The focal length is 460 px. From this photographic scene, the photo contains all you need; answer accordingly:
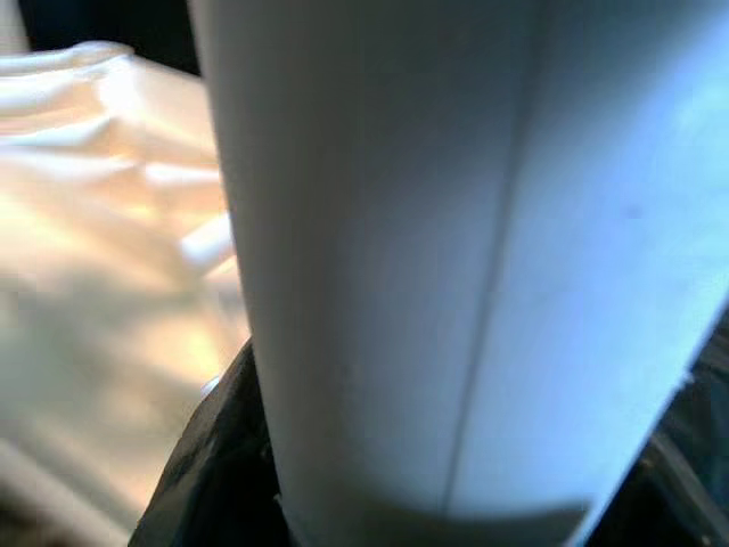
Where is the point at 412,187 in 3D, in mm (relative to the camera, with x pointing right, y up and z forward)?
(5, 8, 43)

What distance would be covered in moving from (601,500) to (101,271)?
258 mm

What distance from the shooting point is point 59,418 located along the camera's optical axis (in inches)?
6.94

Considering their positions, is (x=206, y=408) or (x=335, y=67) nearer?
(x=335, y=67)

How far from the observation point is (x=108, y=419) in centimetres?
18.0

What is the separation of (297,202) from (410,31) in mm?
19

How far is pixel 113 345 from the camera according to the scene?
0.211 meters

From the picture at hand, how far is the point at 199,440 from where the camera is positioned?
6.1 cm

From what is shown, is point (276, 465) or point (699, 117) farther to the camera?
point (276, 465)

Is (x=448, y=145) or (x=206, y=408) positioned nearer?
(x=448, y=145)

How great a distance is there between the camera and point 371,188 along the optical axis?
0.144 feet

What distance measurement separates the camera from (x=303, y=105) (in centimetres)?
4.3

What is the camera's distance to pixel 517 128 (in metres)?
0.040

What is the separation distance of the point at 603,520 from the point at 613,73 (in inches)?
2.13

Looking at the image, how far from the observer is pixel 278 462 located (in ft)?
0.202

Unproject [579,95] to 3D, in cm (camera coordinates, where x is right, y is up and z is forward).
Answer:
(1.9, 1.5, 3.9)

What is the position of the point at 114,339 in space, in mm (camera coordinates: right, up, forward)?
(-117, -34, 214)

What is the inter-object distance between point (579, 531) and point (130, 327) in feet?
0.710

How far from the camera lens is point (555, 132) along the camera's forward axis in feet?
0.133

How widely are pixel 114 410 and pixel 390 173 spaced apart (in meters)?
0.187
